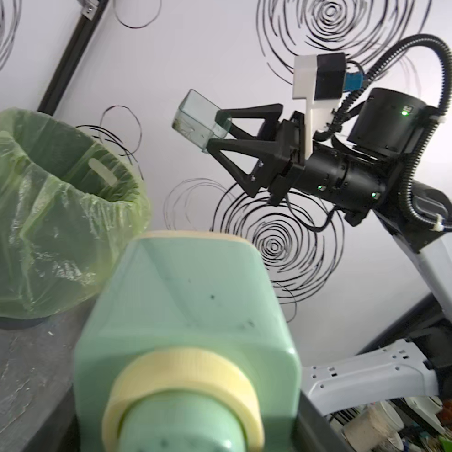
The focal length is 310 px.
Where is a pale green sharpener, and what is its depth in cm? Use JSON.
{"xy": [188, 292], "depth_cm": 8.1}
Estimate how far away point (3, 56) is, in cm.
62.7
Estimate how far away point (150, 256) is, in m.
0.099
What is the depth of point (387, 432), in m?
0.726
